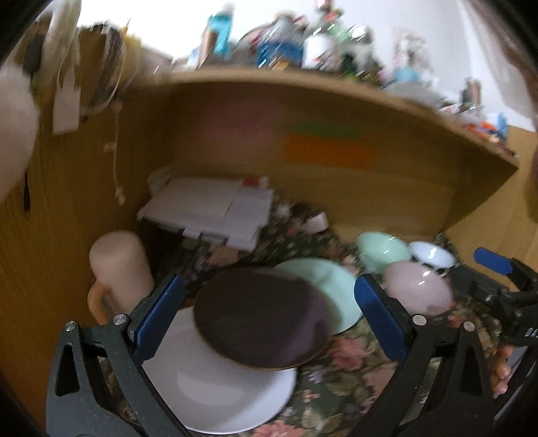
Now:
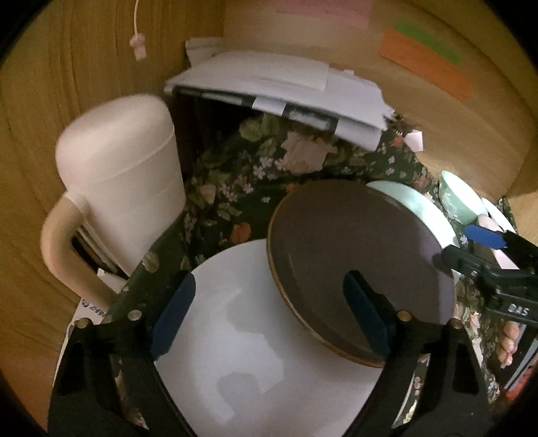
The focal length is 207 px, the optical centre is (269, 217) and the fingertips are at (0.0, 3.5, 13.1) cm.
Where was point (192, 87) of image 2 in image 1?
[151, 220]
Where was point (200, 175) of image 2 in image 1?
[163, 270]
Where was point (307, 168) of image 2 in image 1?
[227, 262]
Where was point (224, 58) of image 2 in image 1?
[171, 191]
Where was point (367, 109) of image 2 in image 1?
[249, 224]
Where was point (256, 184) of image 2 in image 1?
[198, 273]
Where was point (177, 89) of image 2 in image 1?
[143, 219]
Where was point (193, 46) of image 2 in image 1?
[152, 180]
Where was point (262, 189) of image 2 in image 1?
[203, 276]
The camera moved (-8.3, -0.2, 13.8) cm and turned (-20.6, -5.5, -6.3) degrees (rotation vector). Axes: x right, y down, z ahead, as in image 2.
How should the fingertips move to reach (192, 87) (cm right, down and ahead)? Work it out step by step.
Match in image 1: (151, 220)
Lens distortion: too large to triangulate
Depth by eye ~ 15.2 cm
Right of the camera ~ -7.0 cm
Down from the camera ~ -11.8 cm
Offset = (right, down, depth) - fingertips = (-7.0, -11.8, 15.2) - (0.0, 3.5, 13.1) = (-7.0, -15.3, 2.1) cm
Would the fingertips close on that exact spot? no
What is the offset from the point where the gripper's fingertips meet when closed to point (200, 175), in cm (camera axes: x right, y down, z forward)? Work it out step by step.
Match in image 1: (163, 270)
Lens distortion: too large to triangulate
Depth by eye ~ 21.2 cm
Right of the camera ~ -7.5 cm
Down from the camera ~ -4.5 cm
Offset = (right, down, depth) - fingertips = (-7.5, -4.5, 21.2) - (0.0, 3.5, 13.1) = (-7.5, -8.0, 8.1) cm
Would the fingertips close on that exact spot? no
